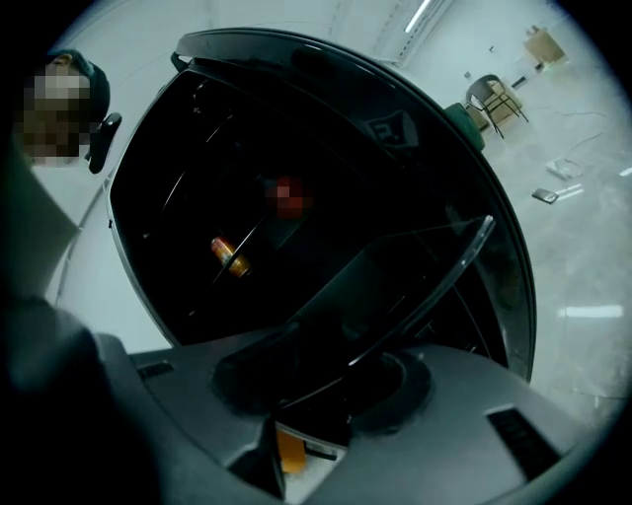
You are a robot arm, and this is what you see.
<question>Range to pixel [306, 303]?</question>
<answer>About 41.8 cm</answer>
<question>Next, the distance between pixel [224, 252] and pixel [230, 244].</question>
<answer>About 2.6 cm</answer>
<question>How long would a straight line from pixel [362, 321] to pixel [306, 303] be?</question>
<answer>About 18.1 cm</answer>
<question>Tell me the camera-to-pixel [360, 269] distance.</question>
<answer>About 40.2 cm</answer>
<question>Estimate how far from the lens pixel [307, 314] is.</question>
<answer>About 42.0 cm</answer>
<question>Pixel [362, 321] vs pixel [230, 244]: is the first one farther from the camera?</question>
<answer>Yes</answer>
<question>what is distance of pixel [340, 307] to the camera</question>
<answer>About 42.0 cm</answer>
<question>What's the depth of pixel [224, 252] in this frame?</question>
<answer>About 30.6 cm</answer>
